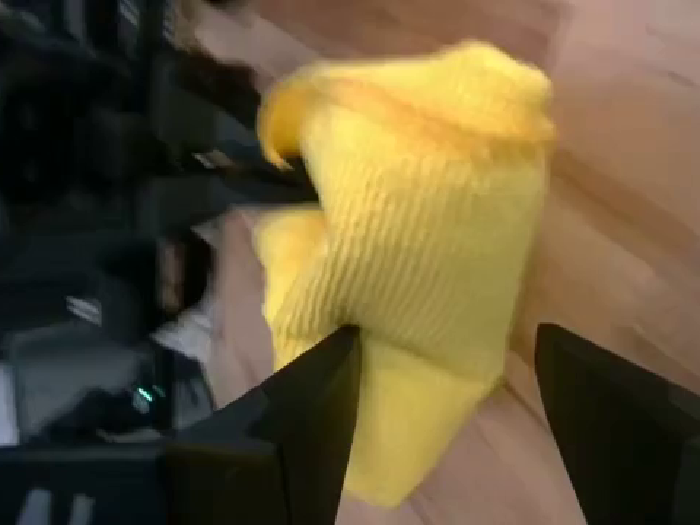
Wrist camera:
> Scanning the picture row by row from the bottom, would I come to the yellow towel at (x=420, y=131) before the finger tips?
No.
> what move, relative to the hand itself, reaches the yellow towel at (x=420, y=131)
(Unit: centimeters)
Should be 0.8 cm to the left, 4.7 cm up and 0.8 cm forward.
